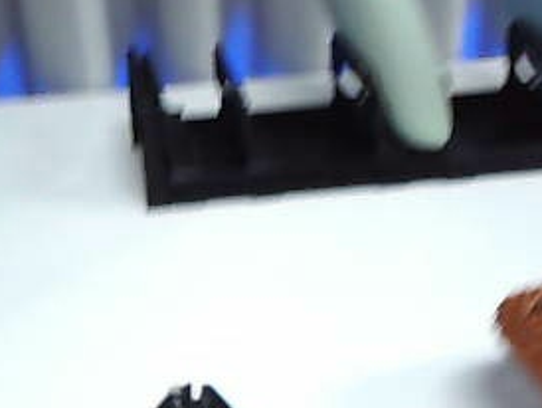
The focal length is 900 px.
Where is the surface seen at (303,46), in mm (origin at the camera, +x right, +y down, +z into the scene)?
(29, -145, 839)

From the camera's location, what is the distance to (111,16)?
796 mm

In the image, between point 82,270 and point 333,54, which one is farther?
point 333,54

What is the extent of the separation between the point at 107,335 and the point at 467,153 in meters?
0.30

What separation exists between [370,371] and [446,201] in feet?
0.64

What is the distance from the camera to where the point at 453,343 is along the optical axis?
49.4 centimetres

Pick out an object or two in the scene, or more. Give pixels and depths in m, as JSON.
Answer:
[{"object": "black rack", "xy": [307, 151], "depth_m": 0.651}]

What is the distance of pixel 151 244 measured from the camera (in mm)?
574

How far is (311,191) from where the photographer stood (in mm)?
638

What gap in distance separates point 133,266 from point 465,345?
202mm

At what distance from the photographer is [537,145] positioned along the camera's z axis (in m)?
0.67

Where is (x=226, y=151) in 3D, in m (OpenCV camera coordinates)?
(-0.032, -0.038, 0.648)

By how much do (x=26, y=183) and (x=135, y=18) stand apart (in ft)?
0.79

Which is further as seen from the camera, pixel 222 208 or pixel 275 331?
pixel 222 208

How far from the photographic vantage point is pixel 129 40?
2.705 ft

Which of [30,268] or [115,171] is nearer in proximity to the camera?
[30,268]

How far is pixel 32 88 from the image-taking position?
818 millimetres

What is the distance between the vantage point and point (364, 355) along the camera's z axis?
483mm
